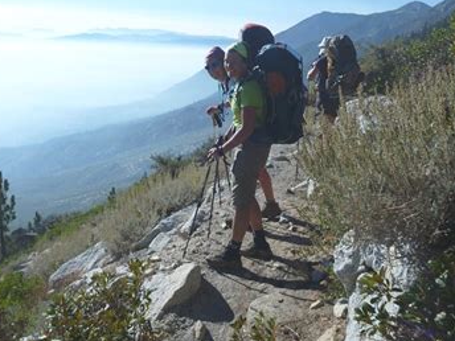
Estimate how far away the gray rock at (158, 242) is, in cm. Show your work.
Edges: (169, 232), (150, 251)
Actual span ≈ 34.9 cm
Apparent span = √((169 - 150)² + (251 - 232)²) = 27 px
Focal length ≈ 480 px
Depth = focal length · actual span / apparent span = 480 · 34.9 / 27 = 620.4 cm
